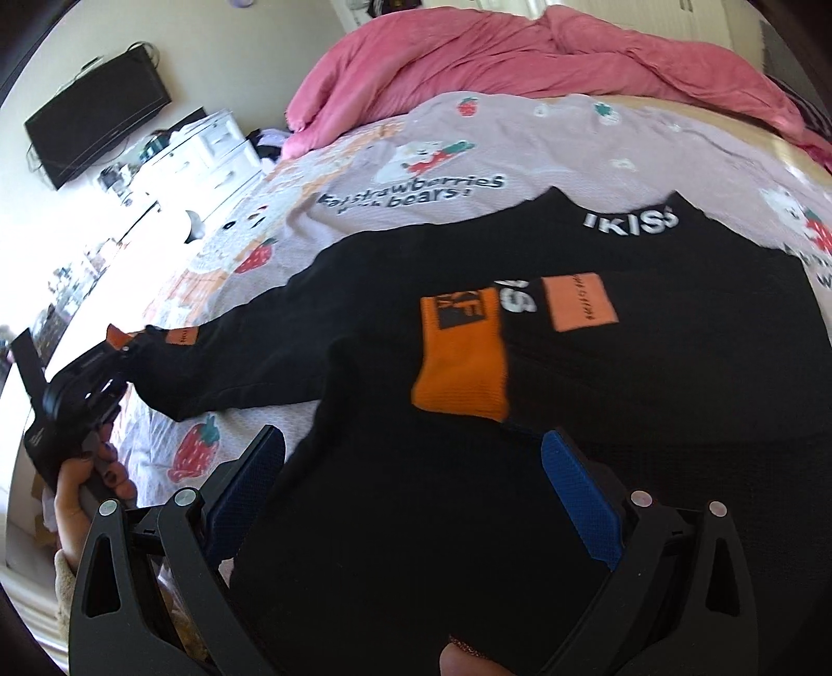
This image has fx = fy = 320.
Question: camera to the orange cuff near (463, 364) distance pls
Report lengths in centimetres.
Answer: Looks like 17.9 centimetres.

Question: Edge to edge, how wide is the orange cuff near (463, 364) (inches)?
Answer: Somewhere near 1.9 inches.

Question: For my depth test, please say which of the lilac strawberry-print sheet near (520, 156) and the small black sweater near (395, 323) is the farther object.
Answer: I'd go with the lilac strawberry-print sheet.

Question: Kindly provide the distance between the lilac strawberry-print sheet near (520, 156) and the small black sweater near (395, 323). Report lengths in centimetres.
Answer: About 28.2 centimetres apart.

